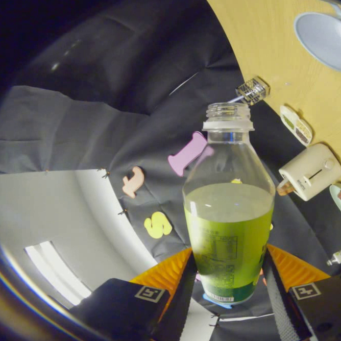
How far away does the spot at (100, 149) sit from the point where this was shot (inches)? About 44.0 inches.
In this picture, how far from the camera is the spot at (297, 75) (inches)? The spot at (297, 75) sits about 9.7 inches away.
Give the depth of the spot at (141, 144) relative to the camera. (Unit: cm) The depth is 110.9 centimeters.
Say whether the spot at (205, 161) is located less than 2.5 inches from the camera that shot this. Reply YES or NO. NO
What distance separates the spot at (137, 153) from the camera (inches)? About 44.8 inches from the camera.
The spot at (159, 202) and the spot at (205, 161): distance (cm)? 97.8 centimeters
